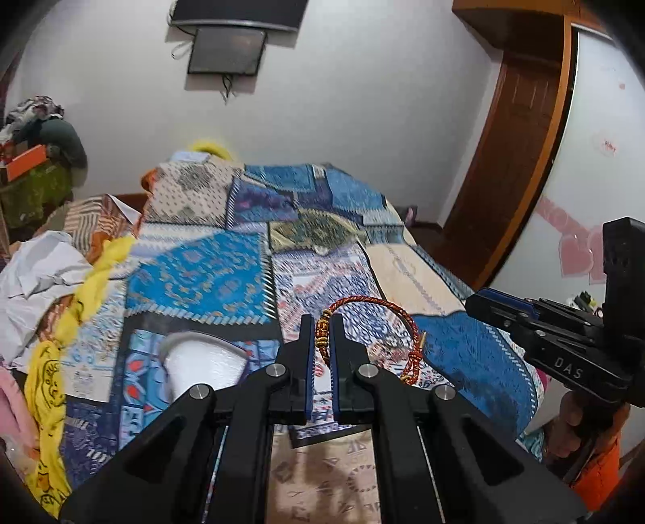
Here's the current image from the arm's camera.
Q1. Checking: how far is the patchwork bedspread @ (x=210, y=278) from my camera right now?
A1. 34.4 centimetres.

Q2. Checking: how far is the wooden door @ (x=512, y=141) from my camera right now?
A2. 137.7 centimetres.

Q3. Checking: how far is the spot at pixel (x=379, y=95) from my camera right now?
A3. 136.7 centimetres.

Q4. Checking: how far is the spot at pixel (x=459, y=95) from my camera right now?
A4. 148.1 centimetres.

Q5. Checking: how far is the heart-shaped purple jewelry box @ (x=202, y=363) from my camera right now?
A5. 22.0 centimetres.

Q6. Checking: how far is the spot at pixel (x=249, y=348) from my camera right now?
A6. 27.7 centimetres.

